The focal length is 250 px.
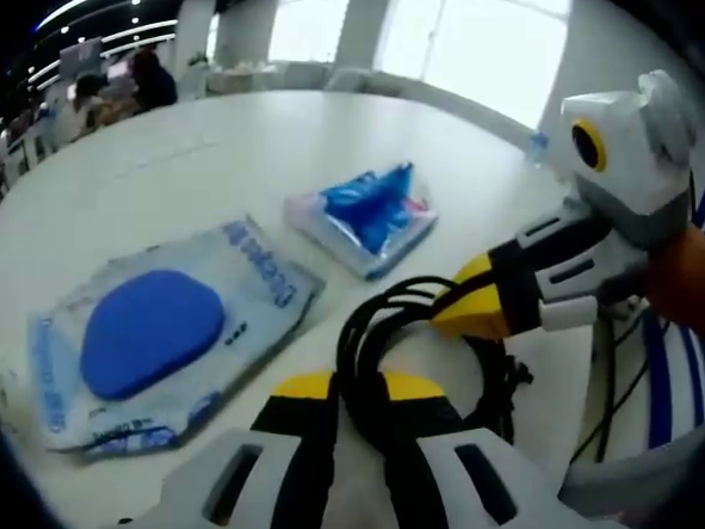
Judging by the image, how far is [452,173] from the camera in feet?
1.341

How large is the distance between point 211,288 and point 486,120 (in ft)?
7.529

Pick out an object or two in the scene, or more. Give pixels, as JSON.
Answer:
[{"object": "black coiled cable", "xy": [376, 343]}]

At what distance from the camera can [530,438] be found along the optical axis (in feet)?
0.346

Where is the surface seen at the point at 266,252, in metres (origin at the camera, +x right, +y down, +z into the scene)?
(-0.056, -0.008, 0.158)

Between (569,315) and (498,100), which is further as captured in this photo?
(498,100)

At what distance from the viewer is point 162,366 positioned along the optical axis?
0.098 m

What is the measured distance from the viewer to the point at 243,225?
17.5 centimetres

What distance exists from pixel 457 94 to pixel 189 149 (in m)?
2.257

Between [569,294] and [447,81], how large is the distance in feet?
8.043

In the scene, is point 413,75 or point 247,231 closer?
point 247,231

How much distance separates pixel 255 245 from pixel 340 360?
0.306 ft

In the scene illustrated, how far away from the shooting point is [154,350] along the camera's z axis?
102mm

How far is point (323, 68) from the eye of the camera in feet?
6.182

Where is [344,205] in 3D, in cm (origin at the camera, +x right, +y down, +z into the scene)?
(-0.6, -4.3, 18.2)

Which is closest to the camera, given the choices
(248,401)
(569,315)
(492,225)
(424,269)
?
(569,315)

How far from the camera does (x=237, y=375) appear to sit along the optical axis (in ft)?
0.367

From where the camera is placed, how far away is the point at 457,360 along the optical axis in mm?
147
